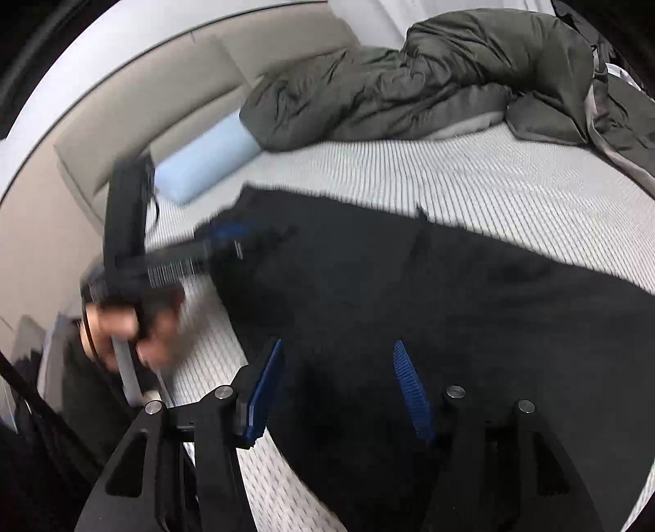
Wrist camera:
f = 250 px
The z-distance from the camera to the spot at pixel (x=409, y=113) is 41.2 cm.
Along the camera's viewing axis, the spot at pixel (x=331, y=149) is 52.0 cm out.
Looking at the spot at pixel (x=270, y=128) and the spot at pixel (x=520, y=216), the one further back is the spot at pixel (x=270, y=128).
From the camera's viewpoint, the farther of the spot at pixel (x=500, y=206) and the spot at pixel (x=256, y=490) is the spot at pixel (x=500, y=206).
The camera's distance to the spot at pixel (x=516, y=387) comes out to 11.5 cm.
